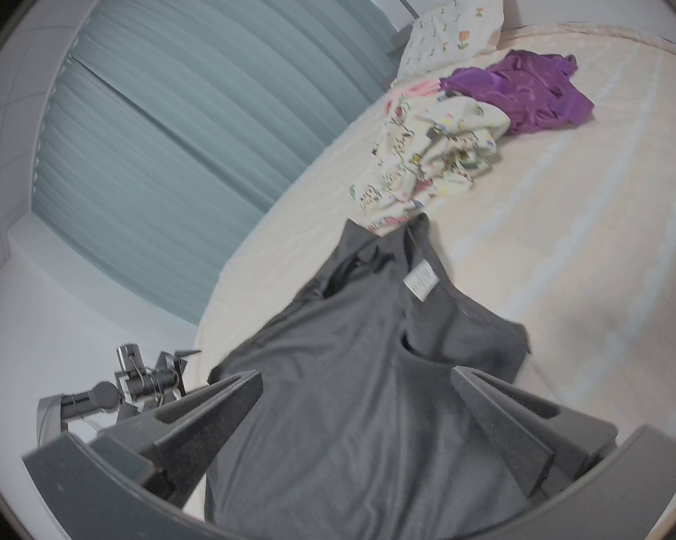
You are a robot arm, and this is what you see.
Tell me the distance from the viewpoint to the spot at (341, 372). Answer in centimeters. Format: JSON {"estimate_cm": 21.3}
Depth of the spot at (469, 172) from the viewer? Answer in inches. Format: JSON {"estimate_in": 8.2}
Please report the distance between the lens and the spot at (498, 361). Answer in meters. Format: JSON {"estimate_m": 0.112}
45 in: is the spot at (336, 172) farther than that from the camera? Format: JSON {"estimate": false}
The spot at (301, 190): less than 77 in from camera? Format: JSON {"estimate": true}
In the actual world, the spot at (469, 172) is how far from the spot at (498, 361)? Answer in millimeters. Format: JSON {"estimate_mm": 210}
